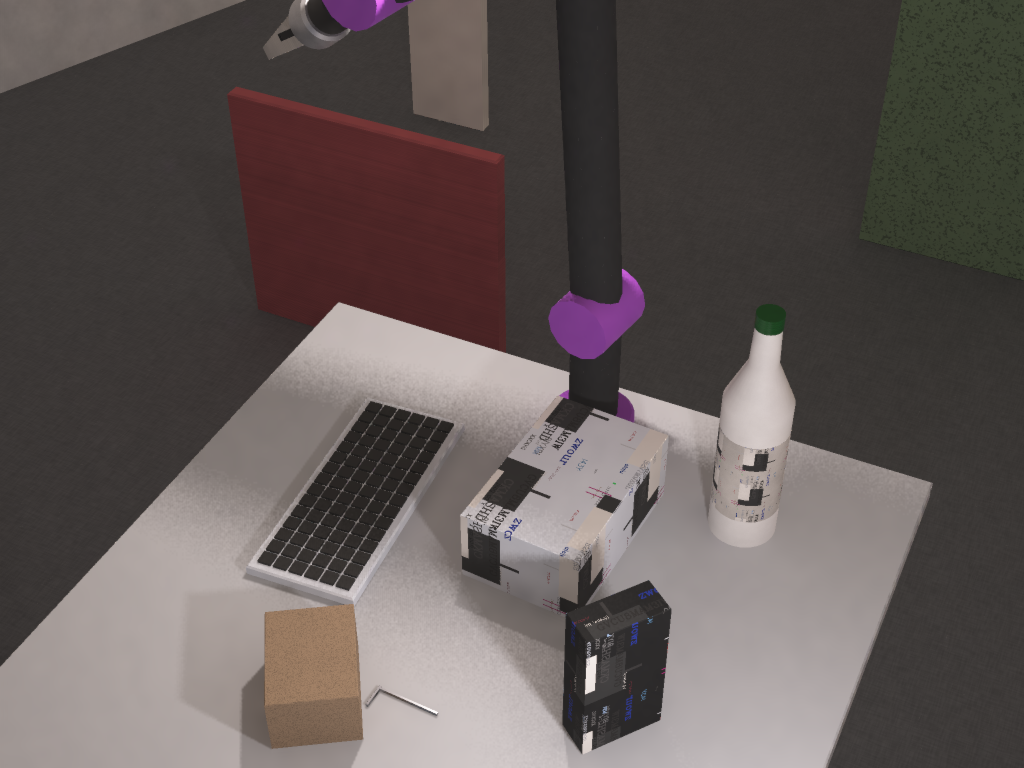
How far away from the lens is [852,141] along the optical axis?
3.98 metres

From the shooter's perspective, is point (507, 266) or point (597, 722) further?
point (507, 266)

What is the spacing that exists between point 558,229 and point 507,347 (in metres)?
0.47

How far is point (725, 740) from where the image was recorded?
4.789 feet

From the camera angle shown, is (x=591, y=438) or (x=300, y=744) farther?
(x=591, y=438)

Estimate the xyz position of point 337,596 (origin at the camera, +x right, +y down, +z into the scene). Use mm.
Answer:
(-186, 227, 1587)

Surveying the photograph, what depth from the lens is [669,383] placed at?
322.9 cm

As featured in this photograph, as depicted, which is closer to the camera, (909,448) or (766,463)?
(766,463)

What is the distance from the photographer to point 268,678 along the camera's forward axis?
4.700 feet

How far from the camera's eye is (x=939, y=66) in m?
3.27

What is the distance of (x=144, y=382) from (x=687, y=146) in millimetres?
1588

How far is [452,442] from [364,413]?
117 mm

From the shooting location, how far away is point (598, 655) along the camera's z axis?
1357mm

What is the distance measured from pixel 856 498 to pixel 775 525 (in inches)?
4.52

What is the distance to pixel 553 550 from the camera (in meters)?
1.52

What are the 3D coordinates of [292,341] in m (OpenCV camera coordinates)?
(-0.493, -0.095, 3.343)

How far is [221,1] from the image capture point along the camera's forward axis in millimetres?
4552
